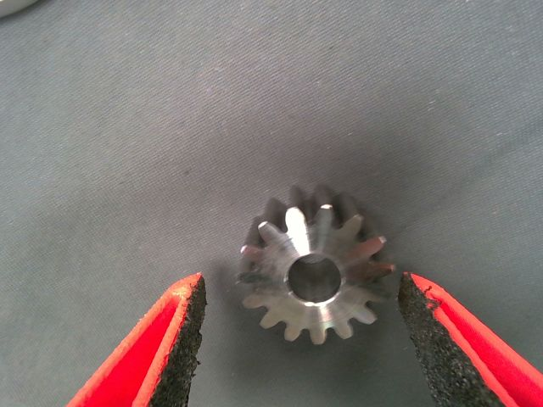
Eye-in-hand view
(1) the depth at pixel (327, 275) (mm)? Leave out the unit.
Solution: 93
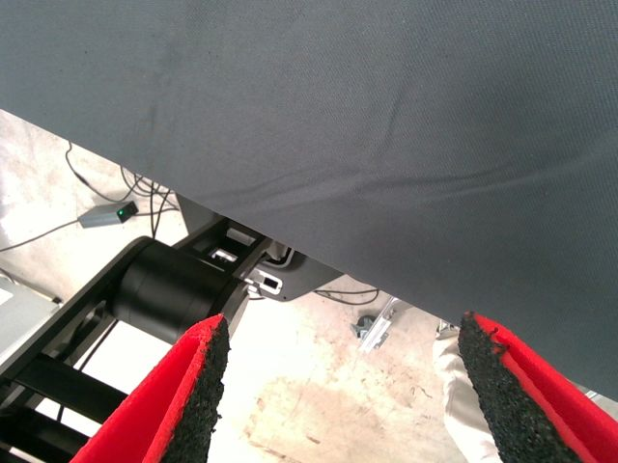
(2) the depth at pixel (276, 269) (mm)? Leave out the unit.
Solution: 1029
